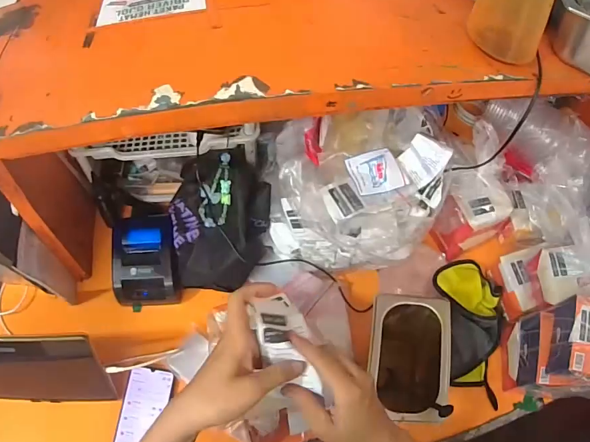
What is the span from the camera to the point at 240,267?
0.661m

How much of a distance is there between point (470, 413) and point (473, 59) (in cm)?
51.5

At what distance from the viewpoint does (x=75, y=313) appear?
0.662 metres

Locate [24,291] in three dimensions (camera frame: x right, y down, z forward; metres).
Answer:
(-0.503, 0.146, 0.646)

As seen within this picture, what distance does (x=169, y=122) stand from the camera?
0.377m

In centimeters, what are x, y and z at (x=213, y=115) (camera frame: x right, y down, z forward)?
(-7.8, -10.2, 38.3)

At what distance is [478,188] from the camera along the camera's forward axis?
670 mm

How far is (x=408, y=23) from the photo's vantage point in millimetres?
472

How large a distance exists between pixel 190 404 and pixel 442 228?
55.4cm

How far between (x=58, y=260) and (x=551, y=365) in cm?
80.5

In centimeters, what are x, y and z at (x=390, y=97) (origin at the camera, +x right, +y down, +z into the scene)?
(10.4, -12.9, 41.5)

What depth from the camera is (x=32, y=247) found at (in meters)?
0.528

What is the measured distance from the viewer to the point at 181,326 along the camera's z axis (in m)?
0.658

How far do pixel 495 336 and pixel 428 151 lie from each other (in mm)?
344

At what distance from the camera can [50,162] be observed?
2.085 feet

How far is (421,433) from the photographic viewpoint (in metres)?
0.532
